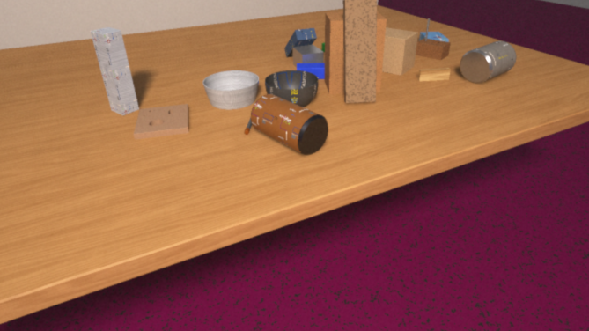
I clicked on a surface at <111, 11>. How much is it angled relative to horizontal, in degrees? 90
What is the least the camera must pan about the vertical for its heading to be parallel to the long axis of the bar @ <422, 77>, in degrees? 85
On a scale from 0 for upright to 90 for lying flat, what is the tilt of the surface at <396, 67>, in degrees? 0
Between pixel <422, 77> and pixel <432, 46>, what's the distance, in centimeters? 17.5
